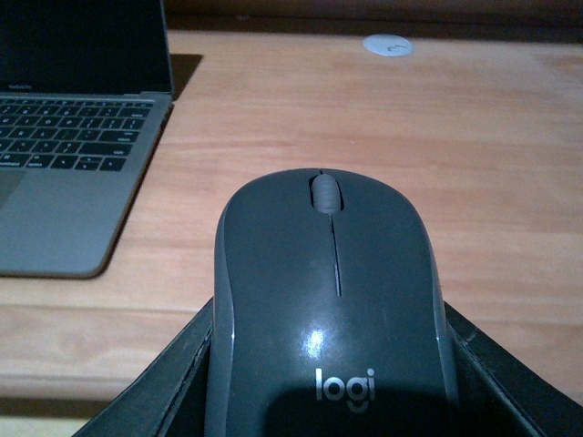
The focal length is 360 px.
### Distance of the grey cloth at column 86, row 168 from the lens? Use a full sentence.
This image doesn't seem to have a grey cloth in it.

### What is the distance between the camera and pixel column 534, row 381? Use a full sentence.
Looking through the camera, pixel column 534, row 381 is about 6.6 cm away.

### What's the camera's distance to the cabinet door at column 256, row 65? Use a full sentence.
I can't tell, because I don't see any cabinet door.

### Tell me how far into the scene the tape at column 310, row 254 sits, measured from the camera. Tell me briefly.
The camera can't see the tape from here.

### Find a mouse and give the pixel.
column 332, row 301

